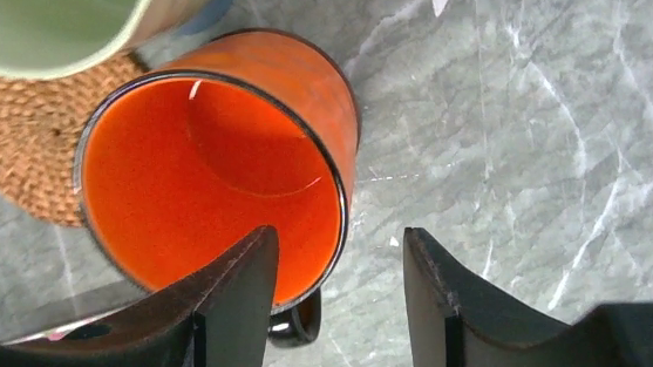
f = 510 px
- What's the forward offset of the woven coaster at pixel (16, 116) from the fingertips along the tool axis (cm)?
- 9.5 centimetres.
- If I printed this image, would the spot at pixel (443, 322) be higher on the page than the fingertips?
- No.
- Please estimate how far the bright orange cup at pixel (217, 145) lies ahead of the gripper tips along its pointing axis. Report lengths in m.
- 0.082 metres.
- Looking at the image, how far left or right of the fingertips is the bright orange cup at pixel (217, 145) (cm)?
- Left: 6.2 centimetres.
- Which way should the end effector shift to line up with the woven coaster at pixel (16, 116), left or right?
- Left.
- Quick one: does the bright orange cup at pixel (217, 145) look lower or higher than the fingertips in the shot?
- Higher.
